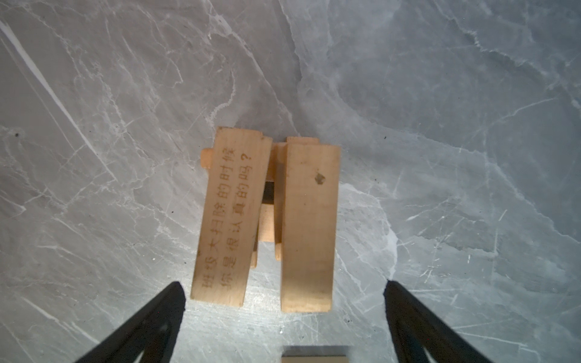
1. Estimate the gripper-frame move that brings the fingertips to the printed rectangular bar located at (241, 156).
left 0.017 m, up 0.054 m and forward 0.022 m
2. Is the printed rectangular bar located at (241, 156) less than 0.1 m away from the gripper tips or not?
yes
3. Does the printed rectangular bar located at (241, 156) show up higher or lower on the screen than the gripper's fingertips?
higher
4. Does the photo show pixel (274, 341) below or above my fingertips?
below
